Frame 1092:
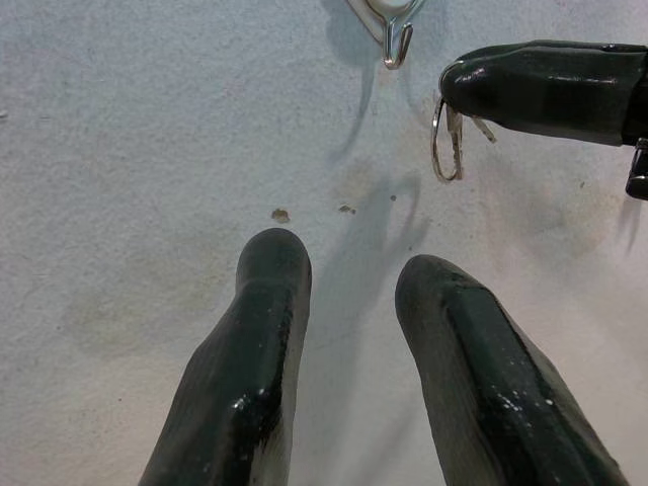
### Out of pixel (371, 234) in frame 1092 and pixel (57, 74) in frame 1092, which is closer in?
pixel (57, 74) in frame 1092

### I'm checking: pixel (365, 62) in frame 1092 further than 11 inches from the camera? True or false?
false

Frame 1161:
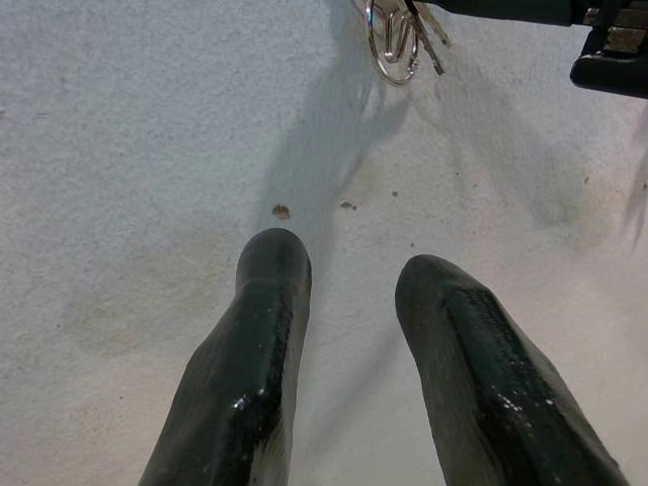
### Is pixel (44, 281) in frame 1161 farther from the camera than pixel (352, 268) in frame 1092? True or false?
false

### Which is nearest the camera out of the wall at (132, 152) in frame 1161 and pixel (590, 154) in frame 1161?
the wall at (132, 152) in frame 1161

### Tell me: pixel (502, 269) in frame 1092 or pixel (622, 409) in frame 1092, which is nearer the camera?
pixel (502, 269) in frame 1092

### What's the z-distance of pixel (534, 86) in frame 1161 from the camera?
approx. 9 inches

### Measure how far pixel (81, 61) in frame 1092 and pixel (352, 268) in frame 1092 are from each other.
approx. 6 inches

